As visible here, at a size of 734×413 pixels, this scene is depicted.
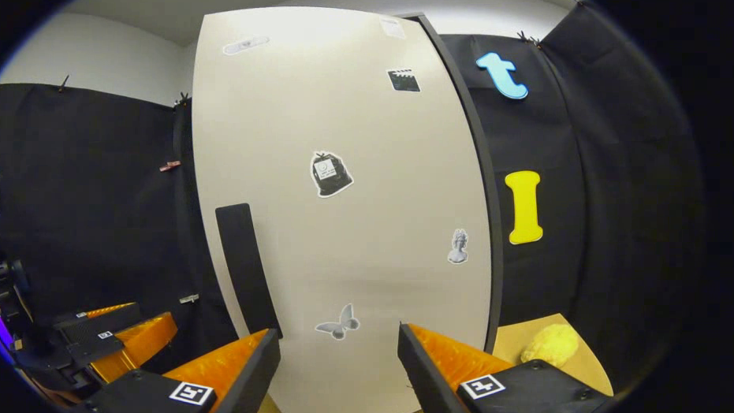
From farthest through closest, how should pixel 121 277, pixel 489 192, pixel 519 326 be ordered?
pixel 121 277
pixel 519 326
pixel 489 192

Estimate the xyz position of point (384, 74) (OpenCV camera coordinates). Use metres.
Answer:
(0.028, -0.193, 0.285)

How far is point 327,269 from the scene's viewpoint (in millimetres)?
290

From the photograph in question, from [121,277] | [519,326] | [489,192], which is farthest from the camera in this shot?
[121,277]

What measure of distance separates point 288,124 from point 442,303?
320 mm

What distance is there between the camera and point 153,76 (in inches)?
31.49

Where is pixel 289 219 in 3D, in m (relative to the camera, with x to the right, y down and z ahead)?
(-0.091, 0.017, 0.288)

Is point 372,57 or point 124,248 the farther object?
point 124,248

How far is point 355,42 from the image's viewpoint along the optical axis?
0.28m

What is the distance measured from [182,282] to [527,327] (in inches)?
51.83

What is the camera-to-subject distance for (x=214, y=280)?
865 mm

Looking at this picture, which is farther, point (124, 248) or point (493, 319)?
point (124, 248)

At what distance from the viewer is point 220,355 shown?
3.42 inches

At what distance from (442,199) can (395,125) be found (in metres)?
0.11

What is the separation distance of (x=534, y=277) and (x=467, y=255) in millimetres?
691

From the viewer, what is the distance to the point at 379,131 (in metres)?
0.29

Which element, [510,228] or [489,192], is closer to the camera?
[489,192]

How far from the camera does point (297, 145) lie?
287 mm

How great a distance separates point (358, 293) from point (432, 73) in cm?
33.3

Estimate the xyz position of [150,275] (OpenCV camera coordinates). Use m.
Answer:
(-0.972, 0.354, 0.794)

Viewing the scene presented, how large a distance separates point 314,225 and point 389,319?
166mm

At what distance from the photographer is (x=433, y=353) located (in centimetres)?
10.1

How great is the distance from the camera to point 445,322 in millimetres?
290
